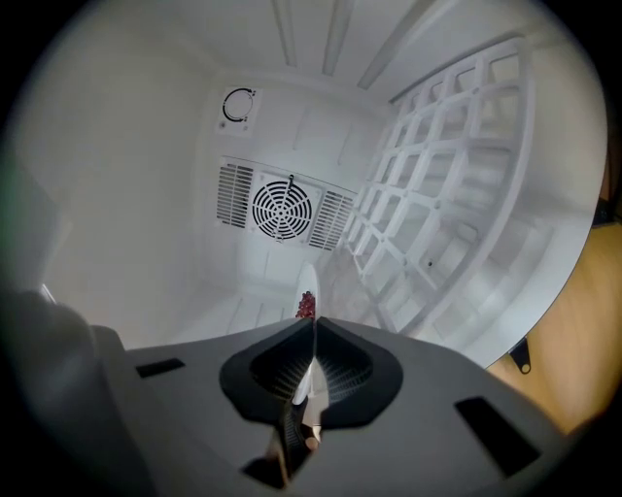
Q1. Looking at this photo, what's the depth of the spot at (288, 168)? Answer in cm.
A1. About 16.3 cm from the camera.

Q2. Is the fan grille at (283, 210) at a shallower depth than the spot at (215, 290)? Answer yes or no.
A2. Yes

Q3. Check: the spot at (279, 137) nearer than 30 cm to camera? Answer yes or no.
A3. Yes

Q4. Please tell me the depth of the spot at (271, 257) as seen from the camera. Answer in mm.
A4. It's about 224 mm away.

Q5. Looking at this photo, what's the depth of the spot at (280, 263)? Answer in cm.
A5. Around 22.9 cm.

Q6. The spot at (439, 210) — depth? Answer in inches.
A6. 2.5 in from the camera.

